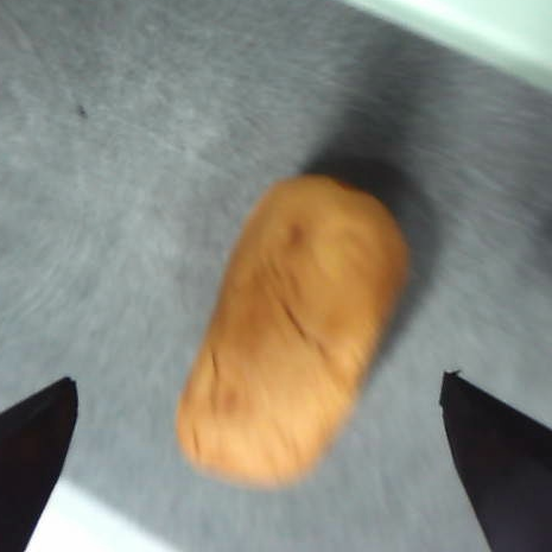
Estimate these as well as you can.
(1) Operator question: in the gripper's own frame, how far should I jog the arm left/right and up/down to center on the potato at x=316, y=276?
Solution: Right 0.5 in, up 0.9 in.
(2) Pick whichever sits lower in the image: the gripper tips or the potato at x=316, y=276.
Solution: The gripper tips.
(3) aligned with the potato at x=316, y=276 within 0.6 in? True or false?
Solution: False.
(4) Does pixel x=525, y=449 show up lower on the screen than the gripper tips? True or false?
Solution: True.
